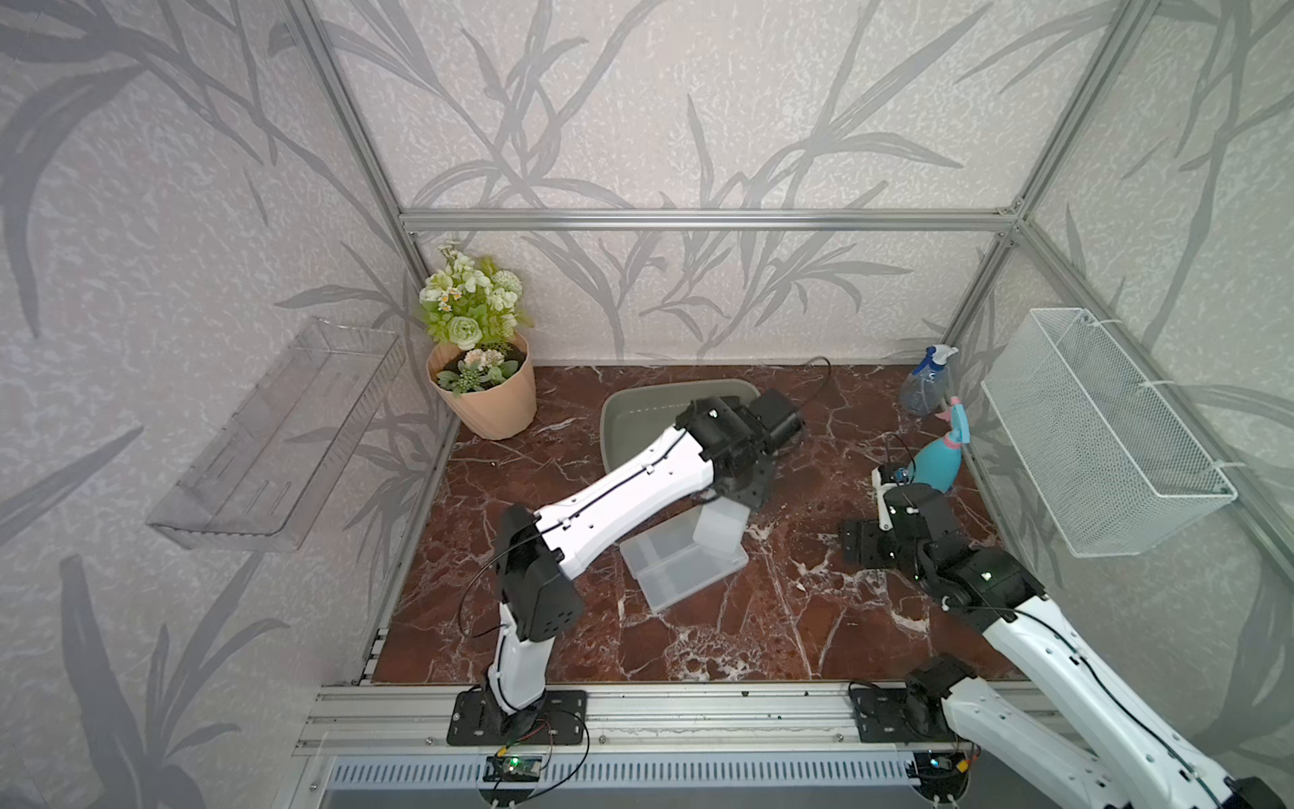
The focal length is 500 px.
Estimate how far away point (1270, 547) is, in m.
0.552
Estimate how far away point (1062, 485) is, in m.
0.941
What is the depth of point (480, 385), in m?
0.957
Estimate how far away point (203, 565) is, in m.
0.596
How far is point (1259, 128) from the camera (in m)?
0.586
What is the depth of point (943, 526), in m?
0.570
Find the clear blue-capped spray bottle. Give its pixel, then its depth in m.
(921, 393), 1.164 m
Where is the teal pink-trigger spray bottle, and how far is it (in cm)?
(943, 457), 93.3 cm
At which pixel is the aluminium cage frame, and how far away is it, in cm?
(332, 717), 76.3 cm
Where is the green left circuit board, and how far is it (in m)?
(496, 768), 0.722 m
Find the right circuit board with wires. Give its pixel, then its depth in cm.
(942, 774), 72.4 cm
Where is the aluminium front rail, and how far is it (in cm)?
(625, 723), 75.7 cm
